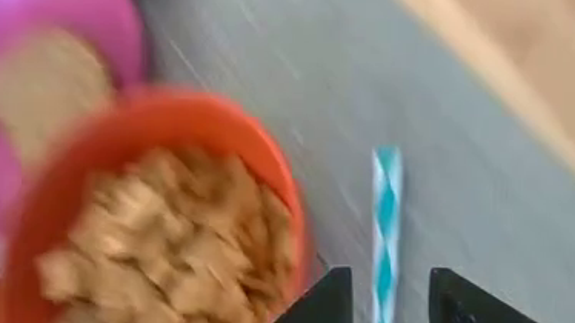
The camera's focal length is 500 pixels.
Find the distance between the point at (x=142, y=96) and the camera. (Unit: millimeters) Roughly 231 mm from the viewpoint.
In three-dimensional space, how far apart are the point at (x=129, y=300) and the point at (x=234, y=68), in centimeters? My estimate is 14.4 cm.
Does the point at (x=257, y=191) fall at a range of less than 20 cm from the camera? no
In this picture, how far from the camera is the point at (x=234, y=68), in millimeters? Maybe 302 mm.
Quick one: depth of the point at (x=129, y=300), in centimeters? 22.7 cm from the camera.
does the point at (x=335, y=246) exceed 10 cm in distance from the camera yes
